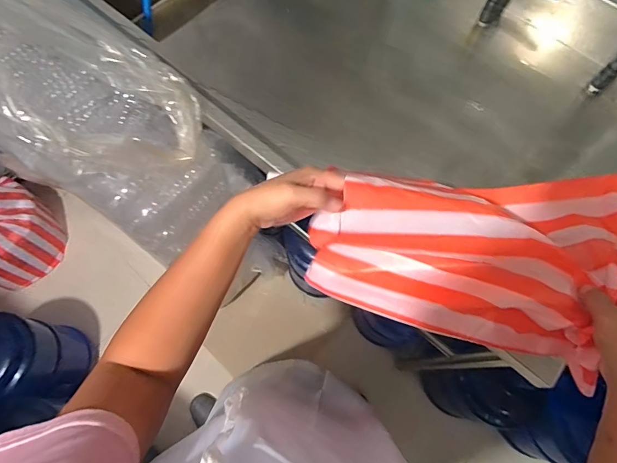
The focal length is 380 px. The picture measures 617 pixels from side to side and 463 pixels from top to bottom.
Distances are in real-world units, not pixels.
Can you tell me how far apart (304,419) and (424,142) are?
0.81 m

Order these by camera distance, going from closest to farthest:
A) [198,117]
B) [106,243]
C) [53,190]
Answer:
[198,117], [53,190], [106,243]

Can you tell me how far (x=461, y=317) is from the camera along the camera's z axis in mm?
441

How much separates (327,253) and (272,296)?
1.06 meters

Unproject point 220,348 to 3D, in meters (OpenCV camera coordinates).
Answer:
(-0.352, 0.472, 1.529)

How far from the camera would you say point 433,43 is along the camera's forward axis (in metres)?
0.90

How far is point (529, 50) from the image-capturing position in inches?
31.63

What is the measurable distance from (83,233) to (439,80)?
61.81 inches

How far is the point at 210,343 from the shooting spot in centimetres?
153.1

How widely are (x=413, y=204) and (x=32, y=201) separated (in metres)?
1.50

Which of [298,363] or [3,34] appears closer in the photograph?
[3,34]

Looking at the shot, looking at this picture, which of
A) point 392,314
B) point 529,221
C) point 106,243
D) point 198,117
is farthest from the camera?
point 106,243

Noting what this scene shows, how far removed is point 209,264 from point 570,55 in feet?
2.70

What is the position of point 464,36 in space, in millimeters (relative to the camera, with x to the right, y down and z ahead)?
(353, -440, 854)

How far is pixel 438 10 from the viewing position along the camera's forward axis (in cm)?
85.8

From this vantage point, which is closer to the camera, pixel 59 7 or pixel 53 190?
pixel 59 7

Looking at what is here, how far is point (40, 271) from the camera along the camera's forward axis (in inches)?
58.33

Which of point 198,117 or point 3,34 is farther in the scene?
point 3,34

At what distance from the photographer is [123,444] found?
28.3 centimetres

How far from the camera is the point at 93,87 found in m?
0.81

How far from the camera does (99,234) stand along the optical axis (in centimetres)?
173.3

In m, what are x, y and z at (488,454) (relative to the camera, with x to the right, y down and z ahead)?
(0.603, 0.745, 1.260)

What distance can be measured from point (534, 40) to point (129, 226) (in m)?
0.91
